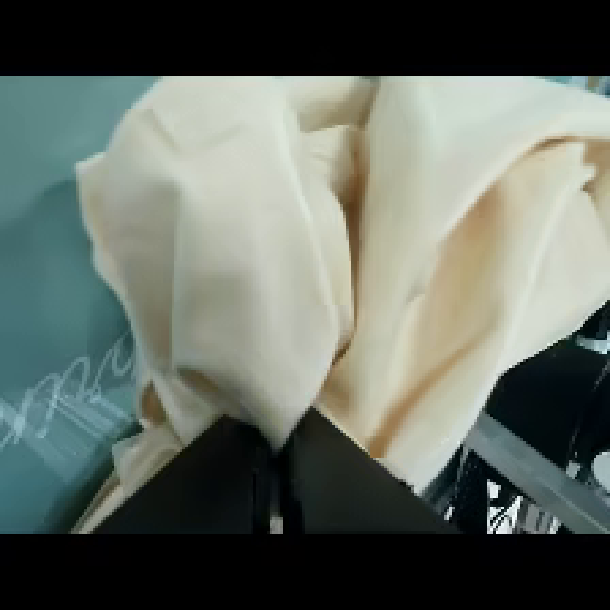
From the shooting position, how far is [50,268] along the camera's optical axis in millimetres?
187

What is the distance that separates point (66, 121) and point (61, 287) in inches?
1.88

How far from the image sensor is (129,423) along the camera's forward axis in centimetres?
23.4

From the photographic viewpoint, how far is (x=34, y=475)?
0.208 metres

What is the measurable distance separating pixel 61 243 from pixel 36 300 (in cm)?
1.8

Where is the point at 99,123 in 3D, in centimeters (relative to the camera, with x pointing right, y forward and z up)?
(-5.2, 18.2, 5.3)

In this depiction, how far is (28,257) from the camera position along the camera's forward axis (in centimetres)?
18.0

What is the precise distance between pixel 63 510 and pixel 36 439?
0.111ft

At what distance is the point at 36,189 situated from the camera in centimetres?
17.5

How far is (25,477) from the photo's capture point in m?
0.205

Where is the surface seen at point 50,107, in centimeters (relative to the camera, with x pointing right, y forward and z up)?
(-6.1, 16.9, 5.4)

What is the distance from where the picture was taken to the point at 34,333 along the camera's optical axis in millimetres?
190

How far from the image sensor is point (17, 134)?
0.165 metres

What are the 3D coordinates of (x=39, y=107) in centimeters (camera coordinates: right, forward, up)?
(-6.3, 16.7, 5.3)

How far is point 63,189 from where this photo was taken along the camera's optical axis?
0.181 m

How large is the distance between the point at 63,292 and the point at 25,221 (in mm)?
26
